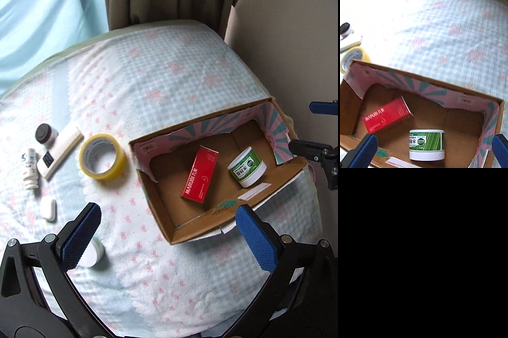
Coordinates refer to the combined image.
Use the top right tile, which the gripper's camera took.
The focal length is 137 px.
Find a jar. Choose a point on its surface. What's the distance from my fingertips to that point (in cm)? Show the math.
Where the fingertips would meet: pixel (434, 134), depth ≈ 12.9 cm
Jar: pixel (427, 144), depth ≈ 22.5 cm
Forward = object depth - fingertip depth = 22.5 - 12.9 = 9.6 cm
Right of the fingertips ≈ -1.3 cm
Down from the fingertips ≈ 4.6 cm
Total distance = √(forward² + right² + down²) = √(9.6² + (-1.3)² + 4.6²) = 10.7 cm
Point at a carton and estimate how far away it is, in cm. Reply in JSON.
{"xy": [387, 118], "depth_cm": 26.8}
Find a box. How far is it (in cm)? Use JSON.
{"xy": [497, 122], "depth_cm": 19.8}
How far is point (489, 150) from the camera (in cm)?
19.3
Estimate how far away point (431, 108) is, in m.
0.31
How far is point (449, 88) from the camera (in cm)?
22.4
